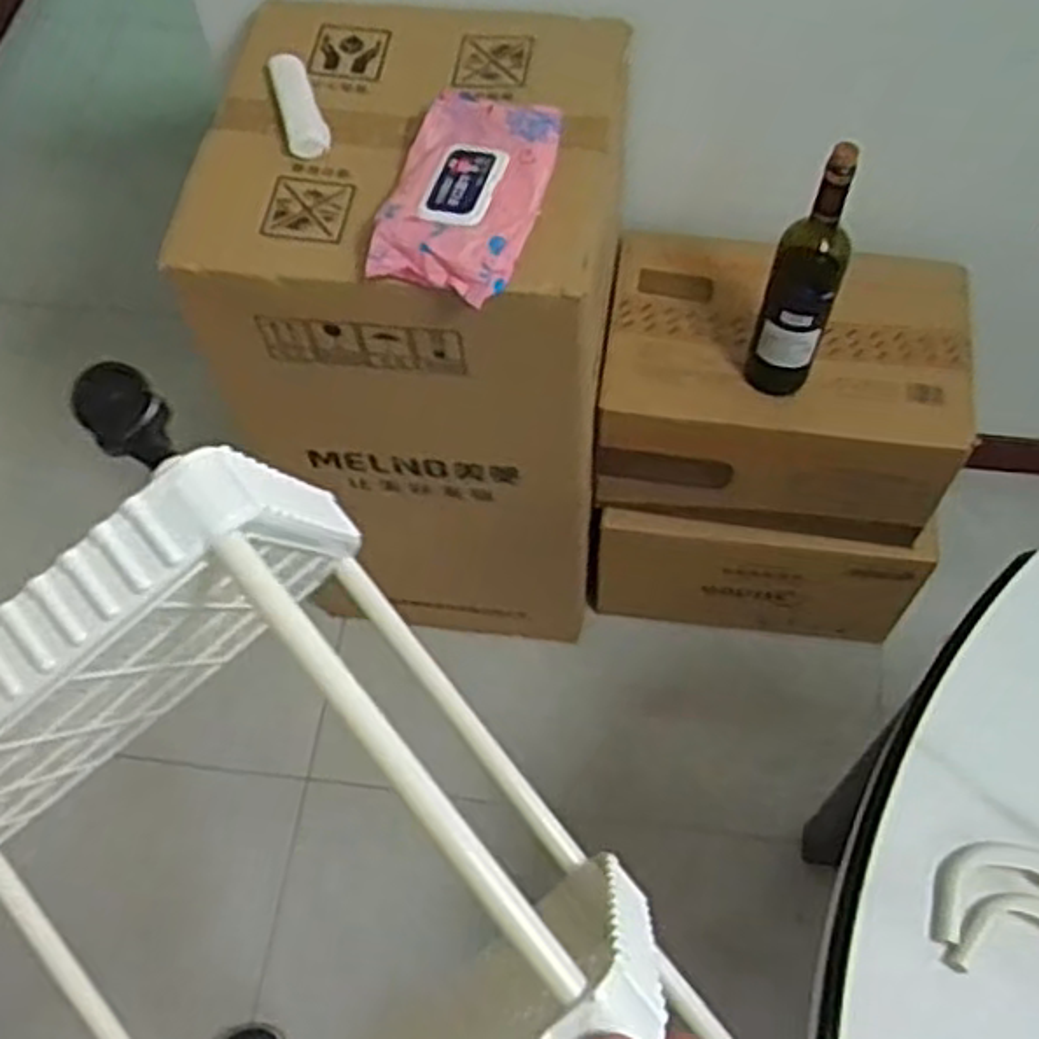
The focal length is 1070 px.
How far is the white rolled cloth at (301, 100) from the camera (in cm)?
103.6
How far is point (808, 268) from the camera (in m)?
1.072
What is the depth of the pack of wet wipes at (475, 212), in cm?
95.5
